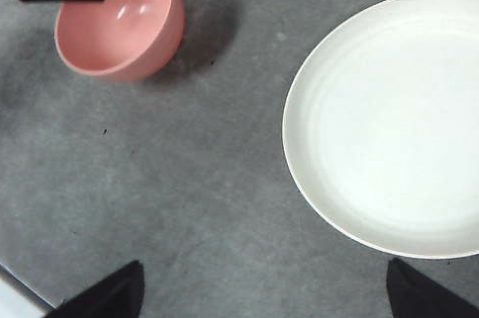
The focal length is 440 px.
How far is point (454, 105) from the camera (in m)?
0.323
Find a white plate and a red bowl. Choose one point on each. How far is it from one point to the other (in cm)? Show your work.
White plate: pixel (431, 120), depth ≈ 32.6 cm
Red bowl: pixel (124, 15), depth ≈ 44.2 cm
Difference in the image plane ≈ 28.4 cm
Depth difference = 44.2 - 32.6 = 11.6 cm
Distance = sqrt(difference in the image plane^2 + depth difference^2) = sqrt(28.4^2 + 11.6^2) = 30.7 cm
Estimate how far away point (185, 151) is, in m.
0.389
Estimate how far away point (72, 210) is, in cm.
40.5
